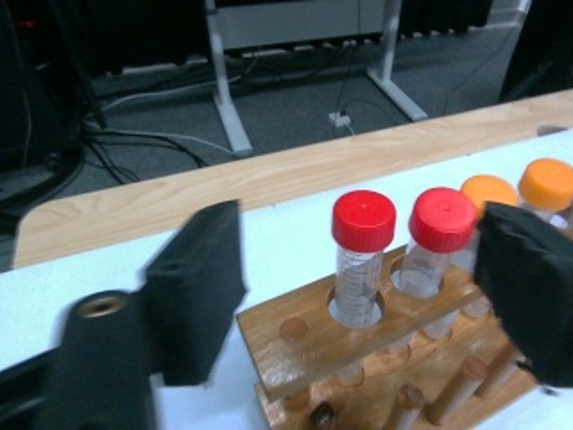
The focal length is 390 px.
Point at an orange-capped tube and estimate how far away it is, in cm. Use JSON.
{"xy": [552, 181], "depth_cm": 15.1}
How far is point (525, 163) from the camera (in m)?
0.376
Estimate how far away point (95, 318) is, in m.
0.063
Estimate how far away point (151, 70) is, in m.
1.880
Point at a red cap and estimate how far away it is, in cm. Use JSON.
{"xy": [364, 210], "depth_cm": 11.8}
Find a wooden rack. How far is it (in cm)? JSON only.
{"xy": [301, 344], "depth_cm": 14.2}
